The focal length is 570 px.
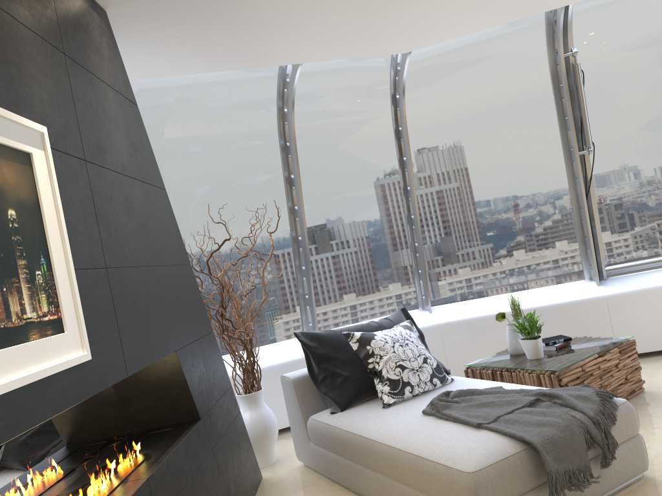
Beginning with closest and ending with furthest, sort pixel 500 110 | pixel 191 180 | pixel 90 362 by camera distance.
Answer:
pixel 90 362, pixel 191 180, pixel 500 110

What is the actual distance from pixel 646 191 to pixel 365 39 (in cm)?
326

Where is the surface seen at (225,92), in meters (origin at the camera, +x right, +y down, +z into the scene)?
(-0.91, -1.33, 4.92)

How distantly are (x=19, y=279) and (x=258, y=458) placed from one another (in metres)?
3.16

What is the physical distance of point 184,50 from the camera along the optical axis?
3.53 m

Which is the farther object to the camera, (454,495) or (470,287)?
(470,287)

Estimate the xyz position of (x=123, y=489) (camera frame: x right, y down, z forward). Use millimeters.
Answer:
(-781, 910, 2161)

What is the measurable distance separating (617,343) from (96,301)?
3700 millimetres

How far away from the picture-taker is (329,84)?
523 centimetres

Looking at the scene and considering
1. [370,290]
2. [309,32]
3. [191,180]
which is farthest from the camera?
[370,290]

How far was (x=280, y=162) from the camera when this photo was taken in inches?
211

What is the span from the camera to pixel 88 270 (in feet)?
6.90

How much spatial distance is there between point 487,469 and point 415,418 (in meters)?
0.80

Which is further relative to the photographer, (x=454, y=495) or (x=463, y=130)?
(x=463, y=130)

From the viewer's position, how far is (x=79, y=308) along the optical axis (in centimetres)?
192

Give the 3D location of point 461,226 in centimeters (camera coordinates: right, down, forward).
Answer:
(134, -22, 588)

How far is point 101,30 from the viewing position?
2.76 meters

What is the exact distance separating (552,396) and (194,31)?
2.84 meters

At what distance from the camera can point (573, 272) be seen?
5808mm

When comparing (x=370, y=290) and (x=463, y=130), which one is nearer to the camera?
(x=463, y=130)

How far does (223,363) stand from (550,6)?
336 cm

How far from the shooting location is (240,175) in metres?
5.26

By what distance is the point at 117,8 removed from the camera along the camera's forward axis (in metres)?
2.87
